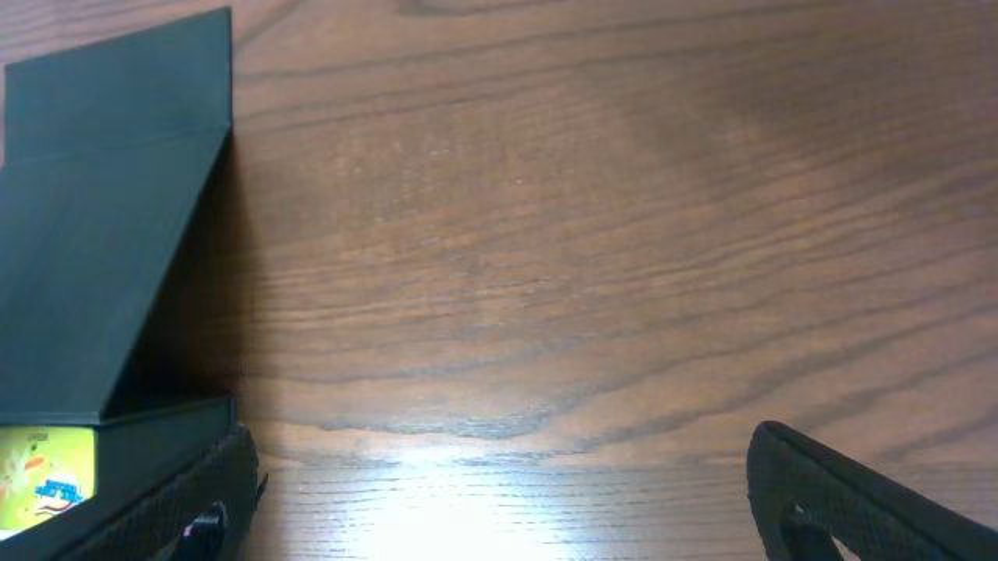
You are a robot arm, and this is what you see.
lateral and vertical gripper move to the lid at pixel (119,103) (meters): 0.26 left, 0.04 up
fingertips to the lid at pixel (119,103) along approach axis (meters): 0.28
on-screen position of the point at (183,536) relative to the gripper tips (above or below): below
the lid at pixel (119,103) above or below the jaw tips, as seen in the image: above
